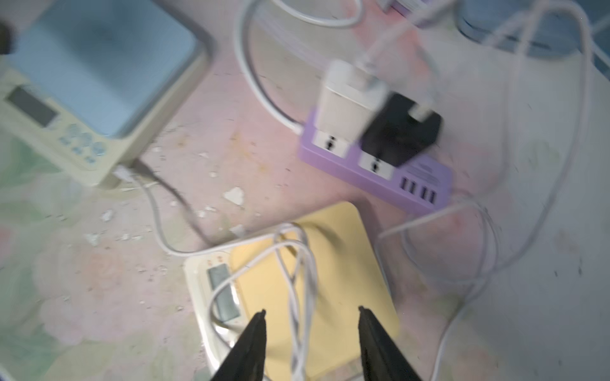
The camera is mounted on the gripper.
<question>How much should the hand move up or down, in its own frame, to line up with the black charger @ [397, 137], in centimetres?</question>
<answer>Shift 5.0 centimeters up.</answer>
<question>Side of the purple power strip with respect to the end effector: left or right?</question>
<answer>The purple power strip? right.</answer>
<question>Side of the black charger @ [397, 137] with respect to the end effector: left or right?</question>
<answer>The black charger @ [397, 137]? right.</answer>
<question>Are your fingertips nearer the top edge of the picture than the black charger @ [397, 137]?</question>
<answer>No.</answer>
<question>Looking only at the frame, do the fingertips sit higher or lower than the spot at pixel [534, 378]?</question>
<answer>The fingertips are higher in the frame.</answer>
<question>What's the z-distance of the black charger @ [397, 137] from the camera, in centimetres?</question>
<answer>18.0 centimeters.</answer>
